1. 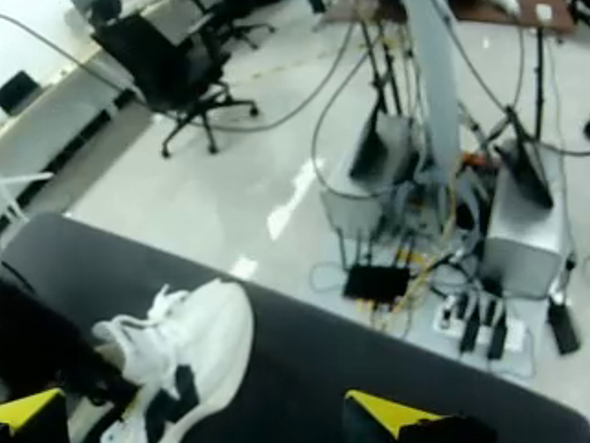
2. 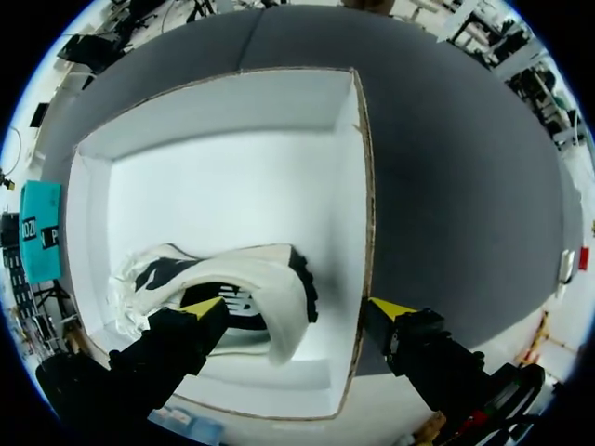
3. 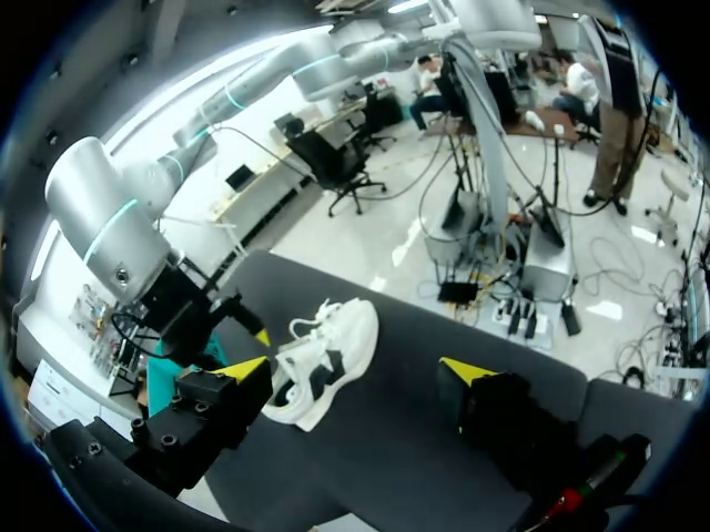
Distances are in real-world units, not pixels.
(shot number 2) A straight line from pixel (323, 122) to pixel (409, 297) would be 0.8 feet long.
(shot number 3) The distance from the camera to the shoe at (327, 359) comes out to 1.2 feet.
